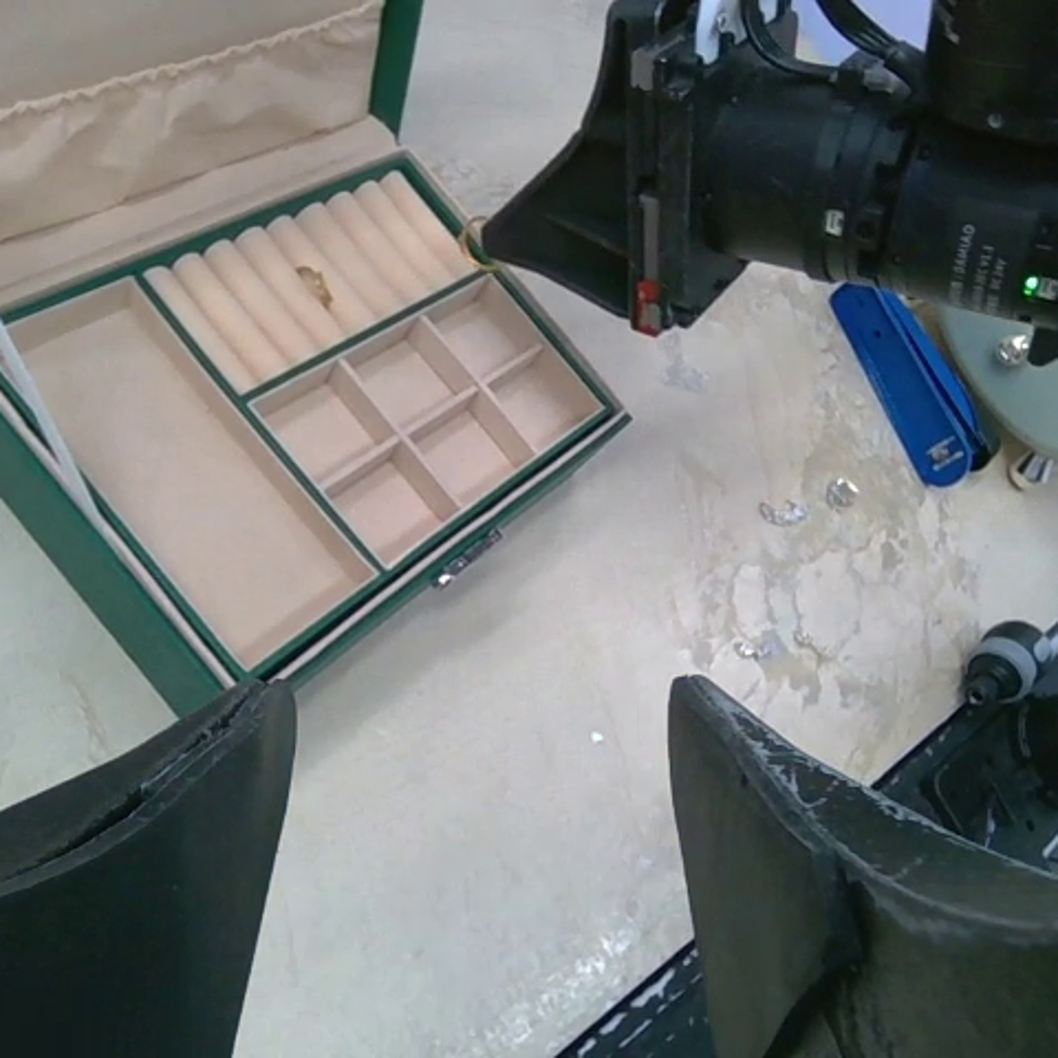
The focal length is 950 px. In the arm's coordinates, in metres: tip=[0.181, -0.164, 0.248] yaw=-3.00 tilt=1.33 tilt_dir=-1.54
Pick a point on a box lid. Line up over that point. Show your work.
Box lid: at (82, 104)
Going straight down, the gripper lands at: (218, 883)
Error right in the picture ~ -0.098 m
Error up in the picture ~ 0.232 m
Picture right, in the arm's axes = (cos(yaw), sin(yaw)) = (cos(-3.00), sin(-3.00)) = (-0.990, -0.141)
Picture up, in the arm's axes = (-sin(yaw), cos(yaw)) = (0.141, -0.990)
Move = error right * picture right + error up * picture up = -0.098 * (-0.990, -0.141) + 0.232 * (0.141, -0.990) = (0.130, -0.216) m
Goal = tip + move = (0.181, -0.164) + (0.130, -0.216) = (0.311, -0.380) m
Distance to move = sqrt(0.130**2 + (-0.216)**2) = 0.252 m
Lined up before moving (within 0.02 m)? 0.252 >= 0.02, so no
